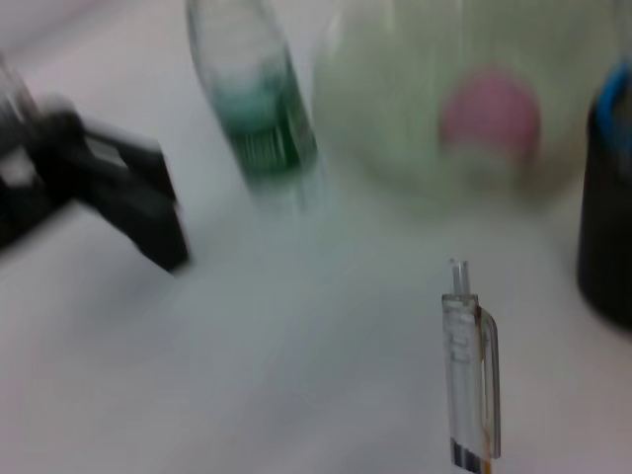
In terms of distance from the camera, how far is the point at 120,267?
1.547 ft

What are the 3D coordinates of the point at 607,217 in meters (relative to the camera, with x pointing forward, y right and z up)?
(0.277, 0.131, 0.010)

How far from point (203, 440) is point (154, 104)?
38.9 cm

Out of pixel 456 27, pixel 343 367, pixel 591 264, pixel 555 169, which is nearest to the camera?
pixel 591 264

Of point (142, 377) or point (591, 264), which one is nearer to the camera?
point (591, 264)

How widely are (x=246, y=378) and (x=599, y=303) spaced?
207mm

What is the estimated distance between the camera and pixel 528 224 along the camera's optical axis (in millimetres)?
393

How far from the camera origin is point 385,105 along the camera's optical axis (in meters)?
0.485

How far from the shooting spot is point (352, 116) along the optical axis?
45.9 cm

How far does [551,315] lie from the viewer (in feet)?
1.132

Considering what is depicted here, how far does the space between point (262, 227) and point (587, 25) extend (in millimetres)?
277

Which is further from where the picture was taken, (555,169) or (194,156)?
(194,156)

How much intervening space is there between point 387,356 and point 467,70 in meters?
0.259

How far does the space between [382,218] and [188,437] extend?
7.70 inches

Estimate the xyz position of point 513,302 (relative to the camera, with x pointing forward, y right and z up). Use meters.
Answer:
(0.357, 0.114, -0.038)

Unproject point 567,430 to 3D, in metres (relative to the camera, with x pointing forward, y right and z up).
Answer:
(0.300, 0.121, -0.095)

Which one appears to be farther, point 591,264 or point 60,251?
point 60,251

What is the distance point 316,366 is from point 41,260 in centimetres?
27.6

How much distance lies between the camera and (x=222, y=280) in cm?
43.2

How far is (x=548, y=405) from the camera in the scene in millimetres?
310

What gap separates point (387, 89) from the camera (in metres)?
0.487

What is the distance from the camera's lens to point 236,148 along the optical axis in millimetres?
395

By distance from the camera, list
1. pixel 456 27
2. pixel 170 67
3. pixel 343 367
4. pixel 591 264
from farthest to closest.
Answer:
pixel 170 67, pixel 456 27, pixel 343 367, pixel 591 264
